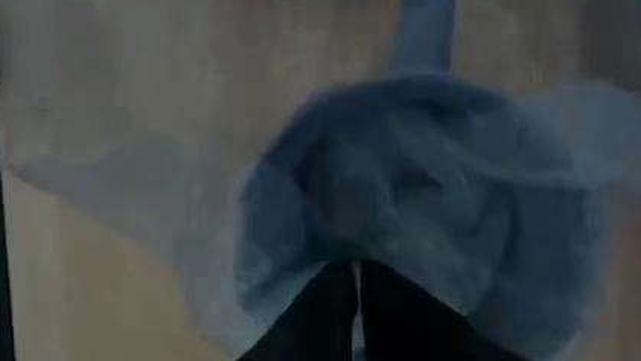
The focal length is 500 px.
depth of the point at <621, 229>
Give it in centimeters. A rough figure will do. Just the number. 21
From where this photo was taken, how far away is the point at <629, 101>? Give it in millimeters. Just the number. 200
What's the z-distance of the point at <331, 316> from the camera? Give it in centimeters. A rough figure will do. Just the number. 7
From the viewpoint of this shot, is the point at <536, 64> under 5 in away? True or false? false
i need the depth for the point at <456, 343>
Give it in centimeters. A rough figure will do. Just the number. 6
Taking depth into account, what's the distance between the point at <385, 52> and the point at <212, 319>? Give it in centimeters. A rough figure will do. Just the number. 14
